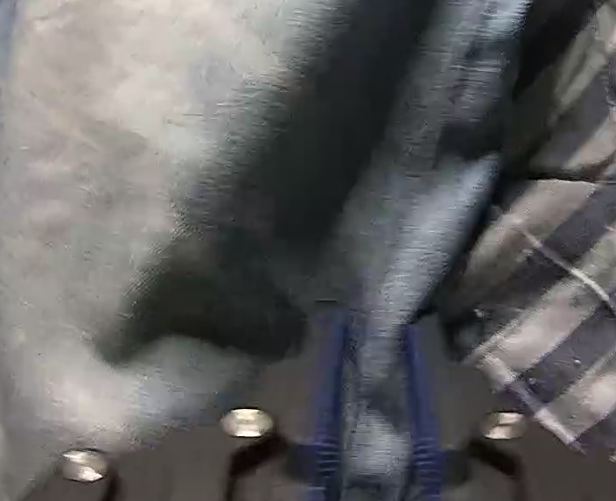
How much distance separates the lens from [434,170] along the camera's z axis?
0.154 meters

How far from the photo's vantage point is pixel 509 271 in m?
0.156

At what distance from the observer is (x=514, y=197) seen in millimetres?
158

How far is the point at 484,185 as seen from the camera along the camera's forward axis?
0.508 feet

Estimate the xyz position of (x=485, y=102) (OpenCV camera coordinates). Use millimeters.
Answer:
(54, -44, 153)

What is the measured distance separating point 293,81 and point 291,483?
0.357 ft

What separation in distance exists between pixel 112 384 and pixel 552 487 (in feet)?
0.396

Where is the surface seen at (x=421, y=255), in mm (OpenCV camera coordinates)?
(32, 2, 150)

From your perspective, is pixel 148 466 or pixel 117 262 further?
pixel 117 262

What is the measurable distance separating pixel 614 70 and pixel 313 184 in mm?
110

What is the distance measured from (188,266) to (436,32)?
104mm

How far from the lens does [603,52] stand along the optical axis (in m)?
0.156

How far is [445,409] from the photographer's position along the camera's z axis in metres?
0.088

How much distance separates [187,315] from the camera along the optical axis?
0.150 meters

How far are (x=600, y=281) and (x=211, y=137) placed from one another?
0.404 feet

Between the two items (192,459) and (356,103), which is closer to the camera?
(192,459)

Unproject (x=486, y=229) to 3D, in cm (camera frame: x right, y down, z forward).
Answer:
(5.4, -0.6, 16.0)

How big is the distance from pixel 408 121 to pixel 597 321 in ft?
0.277

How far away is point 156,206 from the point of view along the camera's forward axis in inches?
5.85

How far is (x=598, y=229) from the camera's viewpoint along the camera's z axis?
149 millimetres

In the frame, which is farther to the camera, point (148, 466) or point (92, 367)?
point (92, 367)
